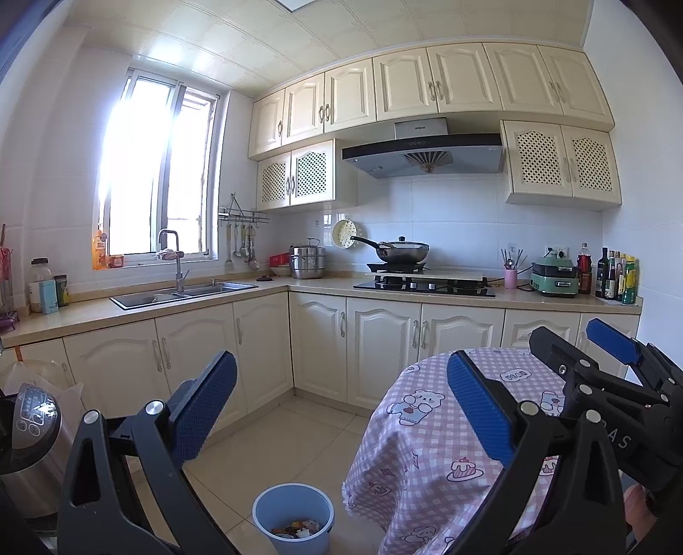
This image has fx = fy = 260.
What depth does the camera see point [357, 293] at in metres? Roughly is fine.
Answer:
1.4m.
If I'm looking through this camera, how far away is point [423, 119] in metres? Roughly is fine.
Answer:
1.3m.
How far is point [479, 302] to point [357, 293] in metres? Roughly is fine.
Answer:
0.6m.
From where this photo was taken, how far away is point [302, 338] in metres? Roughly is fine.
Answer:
1.6m.
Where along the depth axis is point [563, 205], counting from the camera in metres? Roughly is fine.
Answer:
1.2m.
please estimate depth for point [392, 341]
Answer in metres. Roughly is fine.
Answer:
1.3m.
